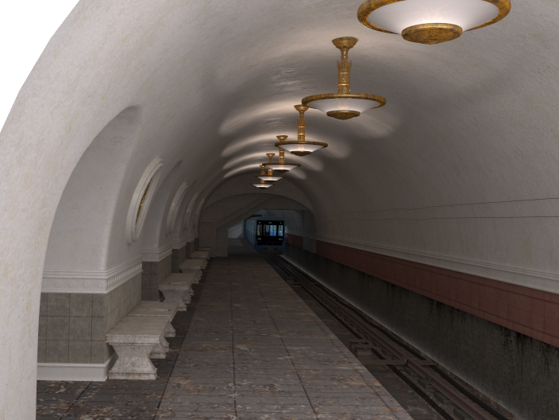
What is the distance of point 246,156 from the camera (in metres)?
22.6

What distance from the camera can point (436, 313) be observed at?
14.7 meters

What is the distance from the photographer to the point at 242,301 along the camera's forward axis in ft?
51.5

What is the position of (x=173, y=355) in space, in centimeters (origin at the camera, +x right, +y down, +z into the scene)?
(-142, 194, 936)

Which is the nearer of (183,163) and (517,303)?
(517,303)

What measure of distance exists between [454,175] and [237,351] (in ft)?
16.3

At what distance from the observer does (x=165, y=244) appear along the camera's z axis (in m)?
15.4

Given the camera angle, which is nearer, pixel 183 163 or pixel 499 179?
pixel 499 179

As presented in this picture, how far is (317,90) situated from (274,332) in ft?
13.3

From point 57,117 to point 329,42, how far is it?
4.94m

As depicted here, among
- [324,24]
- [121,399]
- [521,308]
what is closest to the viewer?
[121,399]

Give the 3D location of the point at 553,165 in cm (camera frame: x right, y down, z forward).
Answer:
(327, -53, 860)

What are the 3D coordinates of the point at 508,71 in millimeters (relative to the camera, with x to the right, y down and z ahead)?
(2491, -1510, 7828)

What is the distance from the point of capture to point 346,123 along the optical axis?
1452 cm

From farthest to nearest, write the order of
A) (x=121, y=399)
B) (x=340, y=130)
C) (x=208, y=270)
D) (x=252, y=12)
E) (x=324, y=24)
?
(x=208, y=270), (x=340, y=130), (x=324, y=24), (x=121, y=399), (x=252, y=12)

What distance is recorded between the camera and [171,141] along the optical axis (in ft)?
31.9

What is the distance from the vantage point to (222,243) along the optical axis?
34.8 metres

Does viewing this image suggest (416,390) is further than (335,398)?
Yes

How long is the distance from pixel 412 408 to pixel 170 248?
7418 mm

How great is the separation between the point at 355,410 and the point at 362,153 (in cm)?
1035

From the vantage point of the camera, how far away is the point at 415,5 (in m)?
4.54

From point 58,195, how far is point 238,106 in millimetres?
6837

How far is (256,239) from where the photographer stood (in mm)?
48900
